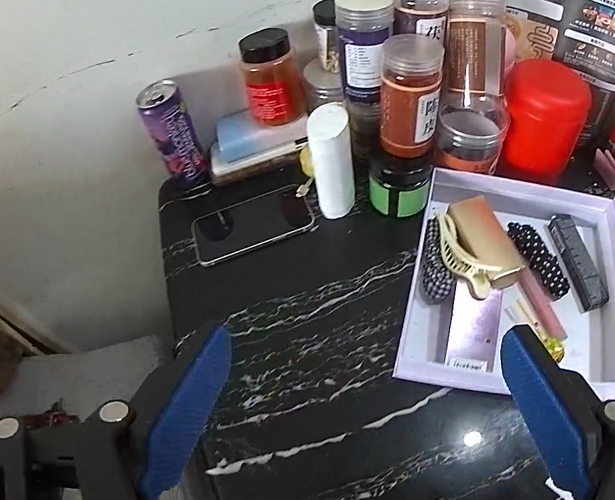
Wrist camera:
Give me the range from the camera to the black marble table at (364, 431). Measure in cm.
35.2 cm
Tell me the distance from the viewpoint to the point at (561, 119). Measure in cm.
35.3 cm
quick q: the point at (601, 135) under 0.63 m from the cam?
yes
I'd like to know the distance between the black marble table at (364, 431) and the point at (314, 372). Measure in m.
0.075 m
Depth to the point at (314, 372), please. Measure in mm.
389 mm
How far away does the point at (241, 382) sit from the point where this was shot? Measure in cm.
39.4 cm
